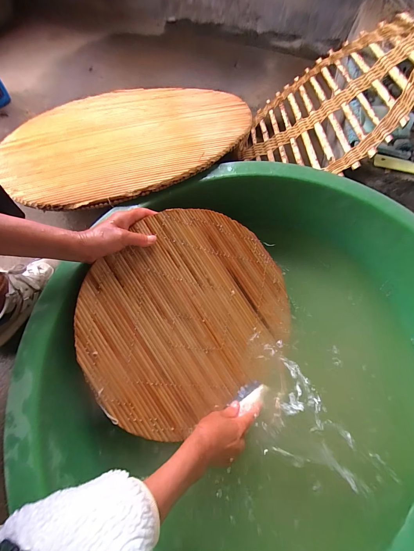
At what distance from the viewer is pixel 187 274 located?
0.459m

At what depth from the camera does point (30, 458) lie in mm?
311

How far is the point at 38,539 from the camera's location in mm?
201

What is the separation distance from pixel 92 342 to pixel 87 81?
1.048 meters

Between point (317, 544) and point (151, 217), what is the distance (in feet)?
1.815

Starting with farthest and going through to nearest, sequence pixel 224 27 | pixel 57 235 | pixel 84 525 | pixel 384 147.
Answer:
1. pixel 224 27
2. pixel 384 147
3. pixel 57 235
4. pixel 84 525

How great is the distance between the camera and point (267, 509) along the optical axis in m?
0.393

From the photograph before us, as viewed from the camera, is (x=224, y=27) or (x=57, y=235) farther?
(x=224, y=27)

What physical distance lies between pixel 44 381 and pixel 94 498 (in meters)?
0.184

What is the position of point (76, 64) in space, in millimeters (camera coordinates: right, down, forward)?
(-480, -779, 949)

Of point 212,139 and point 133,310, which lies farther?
point 212,139

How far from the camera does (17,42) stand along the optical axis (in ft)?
3.094

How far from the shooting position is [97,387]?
1.276ft

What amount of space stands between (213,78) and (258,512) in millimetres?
1375

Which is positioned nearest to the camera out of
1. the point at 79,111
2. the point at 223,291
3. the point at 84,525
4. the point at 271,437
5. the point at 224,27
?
the point at 84,525

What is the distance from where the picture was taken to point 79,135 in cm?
64.5

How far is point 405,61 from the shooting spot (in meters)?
0.557

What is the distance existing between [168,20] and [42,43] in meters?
0.495

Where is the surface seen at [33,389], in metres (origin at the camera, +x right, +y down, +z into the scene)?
(-0.233, 0.153, 0.345)

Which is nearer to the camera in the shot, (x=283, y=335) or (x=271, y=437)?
(x=271, y=437)

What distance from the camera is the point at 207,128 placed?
0.599 m

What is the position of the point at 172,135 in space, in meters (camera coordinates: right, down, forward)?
(-0.078, -0.315, 0.579)

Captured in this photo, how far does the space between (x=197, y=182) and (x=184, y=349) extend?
31.6 centimetres
